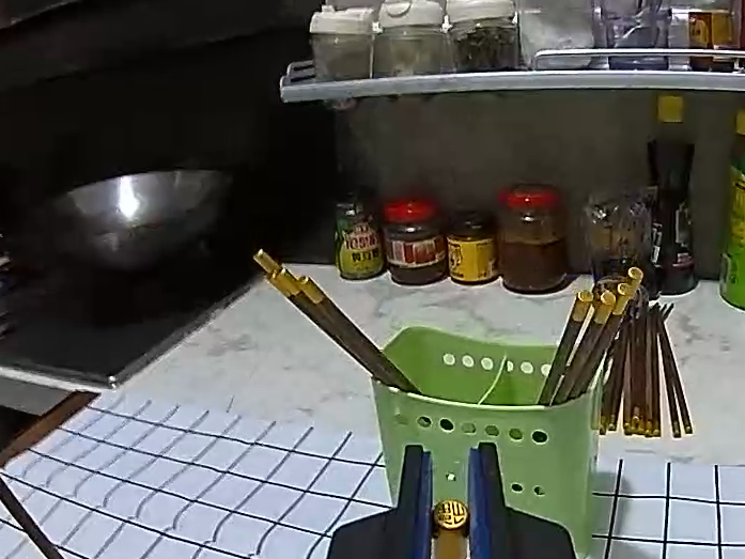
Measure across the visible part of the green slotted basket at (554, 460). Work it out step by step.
Real size ~ 13.6 cm
Edge pixels: (379, 426), (594, 456)
Size in the image = sqrt((594 - 379)**2 + (456 - 426)**2) = 217 px
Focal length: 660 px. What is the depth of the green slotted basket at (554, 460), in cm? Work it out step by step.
Depth = focal length * real size / size in the image = 660 * 13.6 / 217 = 41.4 cm
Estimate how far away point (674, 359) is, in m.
0.659
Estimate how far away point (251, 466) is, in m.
0.541
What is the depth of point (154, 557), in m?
0.429
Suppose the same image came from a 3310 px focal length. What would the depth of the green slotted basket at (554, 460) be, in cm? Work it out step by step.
Depth = focal length * real size / size in the image = 3310 * 13.6 / 217 = 207.4 cm
